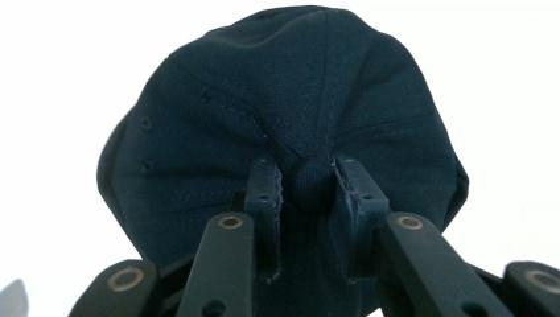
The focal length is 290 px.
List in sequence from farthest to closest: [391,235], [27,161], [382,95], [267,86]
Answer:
[27,161] > [382,95] > [267,86] > [391,235]

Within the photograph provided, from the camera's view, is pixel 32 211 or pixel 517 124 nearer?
pixel 32 211

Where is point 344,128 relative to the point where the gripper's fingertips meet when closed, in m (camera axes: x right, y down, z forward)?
(0.018, -0.019, 0.007)

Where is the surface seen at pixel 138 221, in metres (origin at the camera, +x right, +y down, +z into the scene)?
(-0.064, 0.028, 0.128)

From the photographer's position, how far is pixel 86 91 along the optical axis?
0.612 feet

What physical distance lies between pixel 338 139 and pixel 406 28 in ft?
0.438

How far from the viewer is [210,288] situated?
0.050m

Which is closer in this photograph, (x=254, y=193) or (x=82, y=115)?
(x=254, y=193)

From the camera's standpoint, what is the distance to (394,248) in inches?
2.52

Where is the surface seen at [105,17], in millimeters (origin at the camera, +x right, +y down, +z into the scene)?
(-114, -92, 187)

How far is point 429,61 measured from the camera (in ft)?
0.660

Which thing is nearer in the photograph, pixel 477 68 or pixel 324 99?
pixel 324 99

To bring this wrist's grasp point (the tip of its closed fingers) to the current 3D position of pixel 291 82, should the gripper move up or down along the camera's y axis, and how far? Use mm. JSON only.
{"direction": "up", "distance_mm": 34}

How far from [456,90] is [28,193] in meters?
0.298

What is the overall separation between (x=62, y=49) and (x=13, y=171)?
3.34 inches

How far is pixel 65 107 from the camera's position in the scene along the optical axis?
186mm

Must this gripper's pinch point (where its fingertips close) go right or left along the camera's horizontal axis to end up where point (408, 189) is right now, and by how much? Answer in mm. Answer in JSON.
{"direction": "right", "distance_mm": 47}

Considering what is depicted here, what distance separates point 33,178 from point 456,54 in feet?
0.981

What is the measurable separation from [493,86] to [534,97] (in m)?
0.032

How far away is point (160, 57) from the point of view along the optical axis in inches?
7.45

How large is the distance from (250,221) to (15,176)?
0.199 meters

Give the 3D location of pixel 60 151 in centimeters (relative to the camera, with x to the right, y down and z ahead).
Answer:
(-14.3, -0.5, 18.6)

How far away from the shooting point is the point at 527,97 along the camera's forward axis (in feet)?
0.678

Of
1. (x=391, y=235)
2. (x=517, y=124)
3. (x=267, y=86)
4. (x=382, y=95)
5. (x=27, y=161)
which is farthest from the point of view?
(x=517, y=124)

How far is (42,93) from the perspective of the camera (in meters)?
0.185

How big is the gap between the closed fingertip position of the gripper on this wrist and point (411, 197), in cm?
5.0

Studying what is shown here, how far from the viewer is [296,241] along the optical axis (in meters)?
0.099
